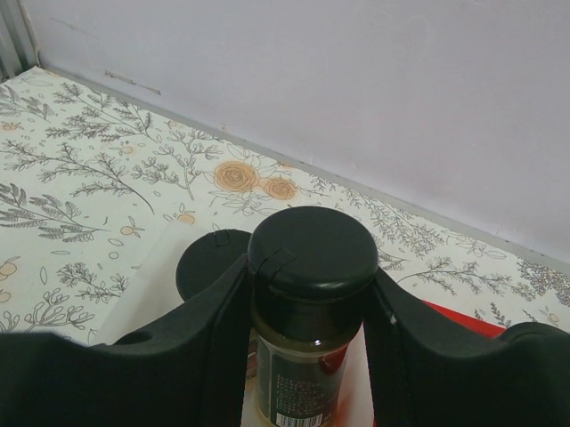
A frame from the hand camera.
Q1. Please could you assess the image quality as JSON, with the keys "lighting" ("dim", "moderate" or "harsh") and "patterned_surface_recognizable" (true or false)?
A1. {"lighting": "moderate", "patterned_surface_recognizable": true}

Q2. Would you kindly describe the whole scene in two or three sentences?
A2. A dark gripper reaches in from the bottom of the view, with its fingers on either side of a container that has a black lid. Another round black lid is visible just behind it, and there is some red at the right. The surface beyond is pale with a printed pattern of leafy sprigs and orange-brown flowers, and it meets a plain, pale wall.

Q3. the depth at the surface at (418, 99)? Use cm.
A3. 30.4 centimeters

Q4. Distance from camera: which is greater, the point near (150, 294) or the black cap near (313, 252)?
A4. the point near (150, 294)

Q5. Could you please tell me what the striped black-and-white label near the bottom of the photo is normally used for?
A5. It is a barcode, which is normally scanned to identify a product.

